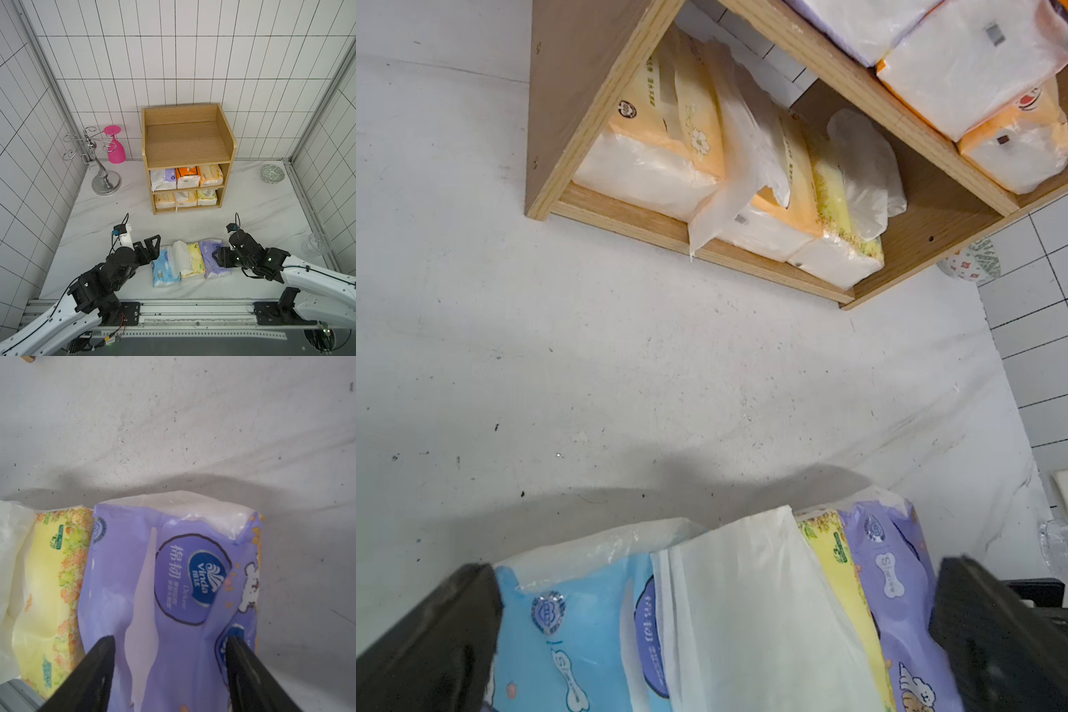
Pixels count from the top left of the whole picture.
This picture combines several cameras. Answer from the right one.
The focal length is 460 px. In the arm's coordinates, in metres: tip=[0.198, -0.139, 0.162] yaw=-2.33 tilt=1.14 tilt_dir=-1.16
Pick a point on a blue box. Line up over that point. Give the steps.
Blue box: at (572, 645)
Going straight down, the gripper lands at: (472, 591)
Gap right in the picture ≈ 0.028 m
Gap up in the picture ≈ -0.018 m
Picture right, in the arm's axes = (cos(yaw), sin(yaw)) = (cos(-2.33), sin(-2.33)) = (-0.688, -0.725)
Picture up, in the arm's axes = (-sin(yaw), cos(yaw)) = (0.725, -0.688)
Move = gap right * picture right + gap up * picture up = 0.028 * (-0.688, -0.725) + (-0.018) * (0.725, -0.688) = (-0.032, -0.008) m
Target = tip + move = (0.198, -0.139) + (-0.032, -0.008) = (0.166, -0.147) m
Distance to move = sqrt((-0.032)^2 + (-0.008)^2) = 0.033 m
Lined up before moving (within 0.02 m)? 0.033 >= 0.02, so no
